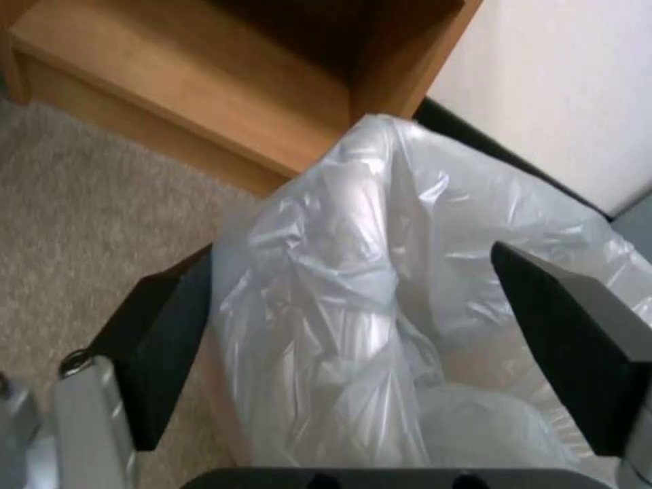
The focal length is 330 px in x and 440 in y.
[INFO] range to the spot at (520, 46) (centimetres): 64.6
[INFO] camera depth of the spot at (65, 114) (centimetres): 37.5
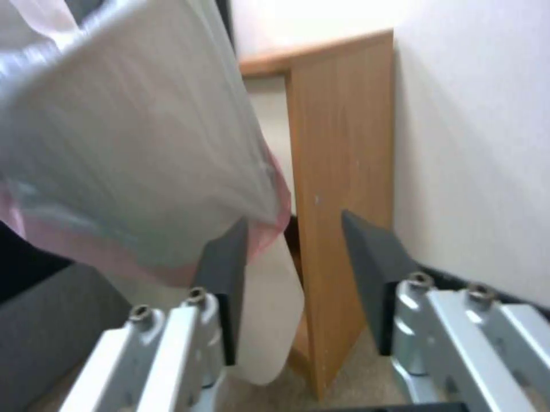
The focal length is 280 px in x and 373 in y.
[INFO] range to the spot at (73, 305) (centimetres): 62.0
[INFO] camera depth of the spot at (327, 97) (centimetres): 40.0
